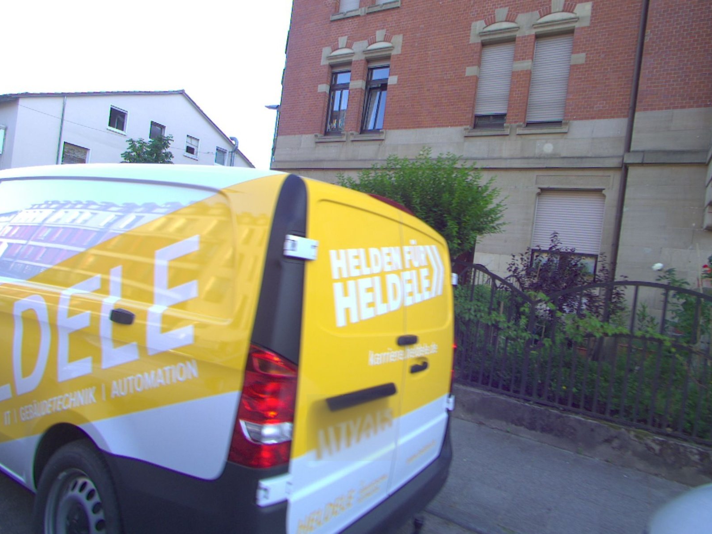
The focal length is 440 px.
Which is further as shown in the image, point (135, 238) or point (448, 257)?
point (448, 257)

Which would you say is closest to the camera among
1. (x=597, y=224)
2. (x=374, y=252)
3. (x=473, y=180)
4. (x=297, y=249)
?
(x=297, y=249)

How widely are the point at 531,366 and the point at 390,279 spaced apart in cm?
326

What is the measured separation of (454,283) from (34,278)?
224cm

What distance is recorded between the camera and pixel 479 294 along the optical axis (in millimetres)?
5673

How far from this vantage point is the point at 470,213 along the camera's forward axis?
15.9ft

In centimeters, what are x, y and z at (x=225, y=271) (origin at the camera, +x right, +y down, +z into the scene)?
(-48, 2, 166)

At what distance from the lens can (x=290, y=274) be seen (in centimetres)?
149

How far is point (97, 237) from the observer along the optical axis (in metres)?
2.08

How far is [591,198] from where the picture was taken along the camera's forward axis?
9.72 meters

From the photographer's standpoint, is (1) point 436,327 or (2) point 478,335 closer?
(1) point 436,327

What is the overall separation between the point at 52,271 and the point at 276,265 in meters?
1.38

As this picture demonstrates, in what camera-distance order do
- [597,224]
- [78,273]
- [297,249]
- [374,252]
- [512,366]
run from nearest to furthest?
[297,249] < [374,252] < [78,273] < [512,366] < [597,224]

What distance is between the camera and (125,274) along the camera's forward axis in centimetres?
188

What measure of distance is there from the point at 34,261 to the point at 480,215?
3.79m

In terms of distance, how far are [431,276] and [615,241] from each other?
8.44 metres

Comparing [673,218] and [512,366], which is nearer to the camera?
[512,366]

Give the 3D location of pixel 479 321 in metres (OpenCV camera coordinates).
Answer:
(1.34, 0.56, 4.67)

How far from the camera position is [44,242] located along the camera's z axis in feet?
7.49

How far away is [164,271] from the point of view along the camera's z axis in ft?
5.53

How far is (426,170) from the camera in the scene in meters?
4.61

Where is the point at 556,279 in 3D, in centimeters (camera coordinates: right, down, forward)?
(291, 17, 620)

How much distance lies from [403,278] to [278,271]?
79 centimetres
